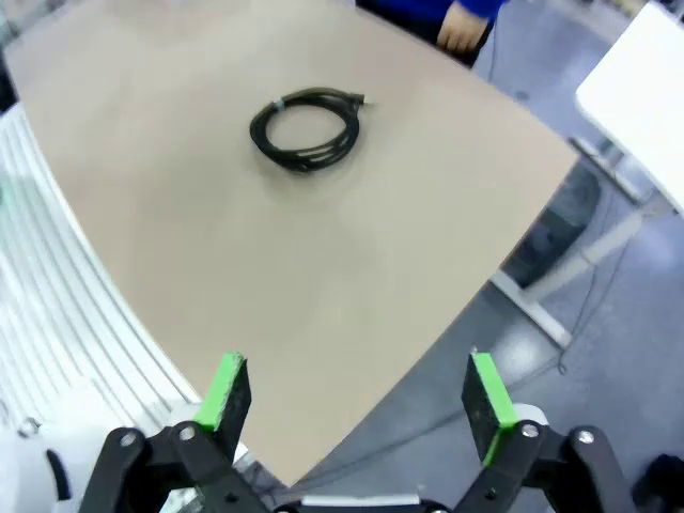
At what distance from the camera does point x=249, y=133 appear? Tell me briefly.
48.3 centimetres.
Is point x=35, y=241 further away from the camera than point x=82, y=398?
yep
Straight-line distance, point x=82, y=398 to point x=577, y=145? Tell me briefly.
roughly 217.0 centimetres
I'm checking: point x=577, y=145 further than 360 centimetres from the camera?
nope
